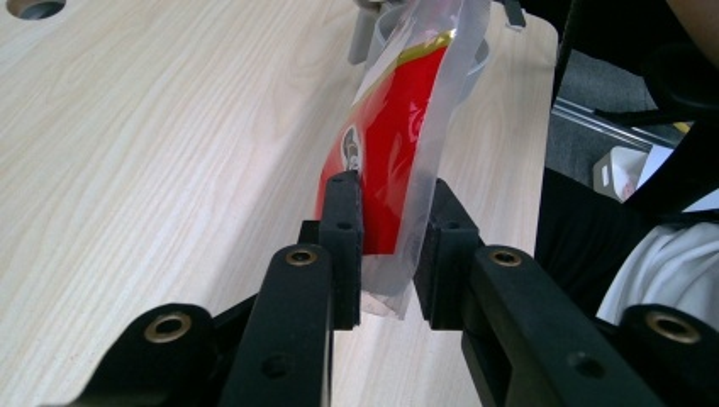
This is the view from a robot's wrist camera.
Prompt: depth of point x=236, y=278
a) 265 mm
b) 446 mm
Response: a)

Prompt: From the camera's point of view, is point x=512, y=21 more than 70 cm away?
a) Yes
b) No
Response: b)

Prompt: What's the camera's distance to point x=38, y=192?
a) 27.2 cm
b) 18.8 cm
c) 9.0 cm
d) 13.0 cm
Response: a)

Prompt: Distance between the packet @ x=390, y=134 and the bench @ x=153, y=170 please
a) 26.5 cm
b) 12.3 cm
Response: a)

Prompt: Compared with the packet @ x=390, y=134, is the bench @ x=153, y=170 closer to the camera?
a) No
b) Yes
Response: a)

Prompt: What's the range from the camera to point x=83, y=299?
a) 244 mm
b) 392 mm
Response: a)

